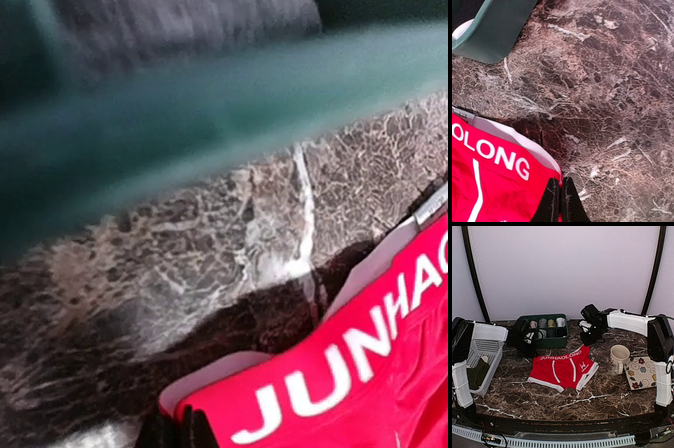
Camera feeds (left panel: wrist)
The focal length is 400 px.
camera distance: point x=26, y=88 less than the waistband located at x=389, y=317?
Yes.
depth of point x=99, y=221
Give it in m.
0.097 m.
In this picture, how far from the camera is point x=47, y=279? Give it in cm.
9.1 cm.
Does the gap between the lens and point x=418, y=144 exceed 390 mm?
No.
